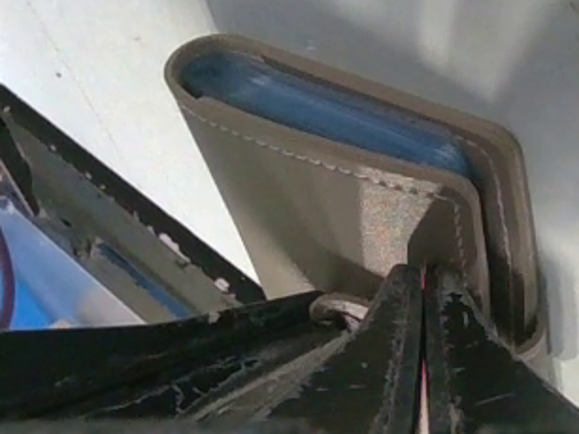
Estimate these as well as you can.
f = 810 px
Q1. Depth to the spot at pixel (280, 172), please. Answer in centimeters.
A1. Roughly 15.3 centimeters.

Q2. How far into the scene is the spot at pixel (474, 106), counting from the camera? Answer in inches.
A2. It's roughly 4.9 inches from the lens.

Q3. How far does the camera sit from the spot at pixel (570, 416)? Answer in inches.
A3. 3.1 inches.

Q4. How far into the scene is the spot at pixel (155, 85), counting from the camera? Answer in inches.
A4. Looks like 8.5 inches.

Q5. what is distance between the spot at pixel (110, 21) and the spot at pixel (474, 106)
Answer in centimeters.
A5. I get 11.7 centimeters.

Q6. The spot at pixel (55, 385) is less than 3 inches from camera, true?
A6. No

